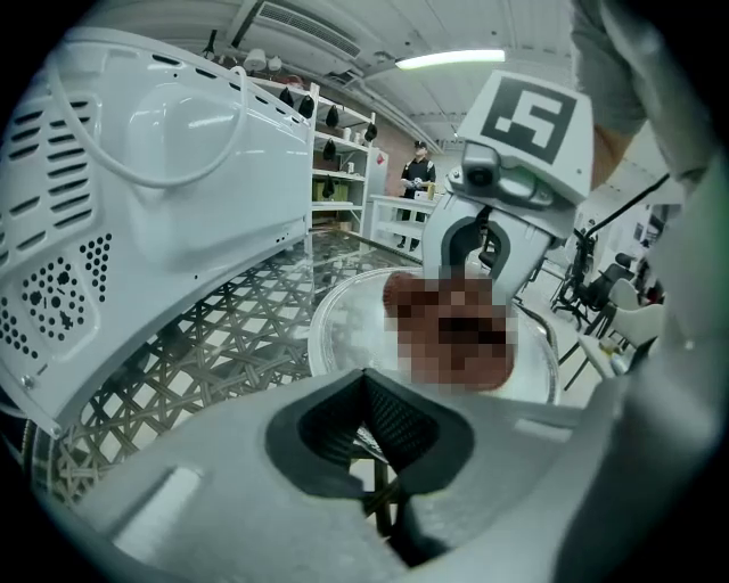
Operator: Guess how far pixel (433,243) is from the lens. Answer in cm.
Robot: Pixel (433,243) appears at a camera distance of 14.2 cm.
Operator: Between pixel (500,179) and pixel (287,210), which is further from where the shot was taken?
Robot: Between pixel (500,179) and pixel (287,210), the one that lies farther from the camera is pixel (287,210).
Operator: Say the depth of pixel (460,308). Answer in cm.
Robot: Measured from the camera, pixel (460,308) is 8.2 cm away.
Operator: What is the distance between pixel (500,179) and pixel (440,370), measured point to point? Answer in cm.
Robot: Pixel (500,179) and pixel (440,370) are 13.5 cm apart.
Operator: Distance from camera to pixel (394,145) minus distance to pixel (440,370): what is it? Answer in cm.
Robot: Relative to the camera, pixel (394,145) is deeper than pixel (440,370) by 301.7 cm.
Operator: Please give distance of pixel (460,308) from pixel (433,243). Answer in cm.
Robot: As the crow flies, pixel (460,308) to pixel (433,243) is 8.0 cm.
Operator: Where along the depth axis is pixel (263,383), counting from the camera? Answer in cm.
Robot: The picture puts pixel (263,383) at a depth of 11.5 cm.
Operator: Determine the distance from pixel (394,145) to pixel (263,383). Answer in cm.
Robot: A straight line from pixel (394,145) to pixel (263,383) would be 448.3 cm long.
